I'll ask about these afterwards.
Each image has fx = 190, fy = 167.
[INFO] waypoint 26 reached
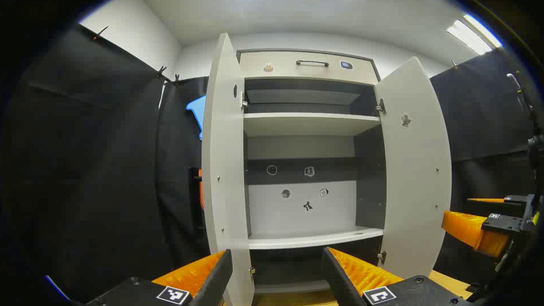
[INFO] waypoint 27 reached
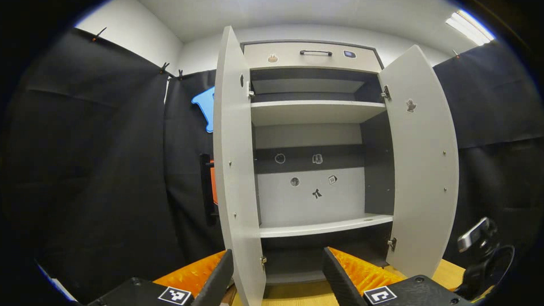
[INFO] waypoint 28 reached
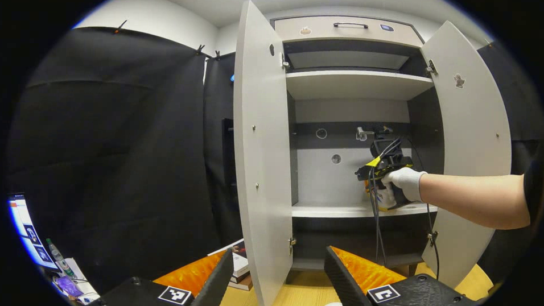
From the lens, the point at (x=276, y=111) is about 0.389 m away.
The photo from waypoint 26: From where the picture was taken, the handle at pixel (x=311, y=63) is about 0.616 m away.
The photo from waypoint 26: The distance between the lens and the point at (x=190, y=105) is 1.109 m.
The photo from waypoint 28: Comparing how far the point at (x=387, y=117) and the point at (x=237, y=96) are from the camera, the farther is the point at (x=387, y=117).
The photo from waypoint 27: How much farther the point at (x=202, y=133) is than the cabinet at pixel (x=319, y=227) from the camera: 0.573 m.
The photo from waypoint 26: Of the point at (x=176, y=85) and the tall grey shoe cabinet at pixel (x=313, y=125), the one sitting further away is the point at (x=176, y=85).
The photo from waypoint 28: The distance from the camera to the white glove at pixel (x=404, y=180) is 0.298 m.
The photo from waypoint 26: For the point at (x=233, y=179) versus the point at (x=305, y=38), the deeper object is the point at (x=305, y=38).
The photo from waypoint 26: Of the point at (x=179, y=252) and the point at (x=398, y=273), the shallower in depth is the point at (x=398, y=273).
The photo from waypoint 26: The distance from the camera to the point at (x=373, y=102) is 0.601 m.
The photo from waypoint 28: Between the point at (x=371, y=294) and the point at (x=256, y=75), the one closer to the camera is the point at (x=371, y=294).
